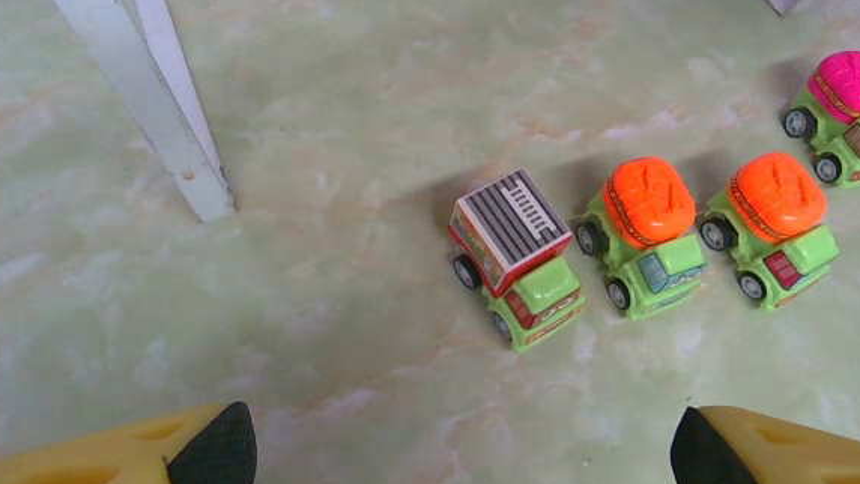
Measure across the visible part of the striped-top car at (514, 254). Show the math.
Real size ≈ 5.6 cm
Edge pixels: (469, 194), (566, 323)
Apparent size = √((566 − 469)² + (323 − 194)²) = 161 px
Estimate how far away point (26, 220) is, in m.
0.204
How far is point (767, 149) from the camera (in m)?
0.254
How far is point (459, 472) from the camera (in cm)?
18.5
